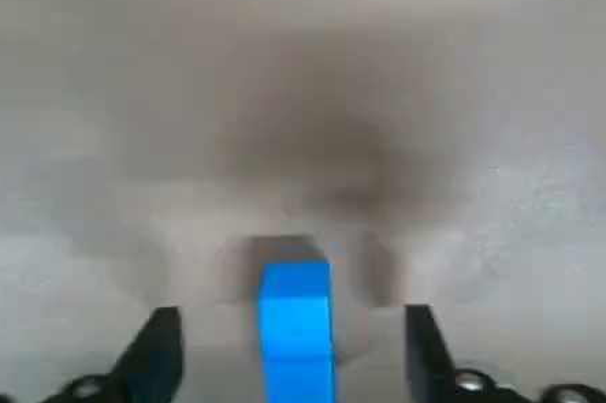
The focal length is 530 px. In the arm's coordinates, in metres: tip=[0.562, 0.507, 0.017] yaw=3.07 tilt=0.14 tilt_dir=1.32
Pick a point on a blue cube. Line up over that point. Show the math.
Blue cube: at (298, 344)
Going straight down, the gripper lands at: (296, 320)
Error right in the picture ≈ 0.002 m
Error up in the picture ≈ 0.004 m
Picture right, in the arm's axes = (cos(yaw), sin(yaw)) = (cos(3.07), sin(3.07)) = (-0.997, 0.072)
Picture up, in the arm's axes = (-sin(yaw), cos(yaw)) = (-0.072, -0.997)
Move = error right · picture right + error up · picture up = 0.002 · (-0.997, 0.072) + 0.004 · (-0.072, -0.997) = (-0.002, -0.004) m
Target = tip + move = (0.562, 0.507) + (-0.002, -0.004) = (0.560, 0.503) m
Distance to move = √((-0.002)² + (-0.004)²) = 0.004 m
Lined up already (within 0.02 m)? 0.004 < 0.02, so yes
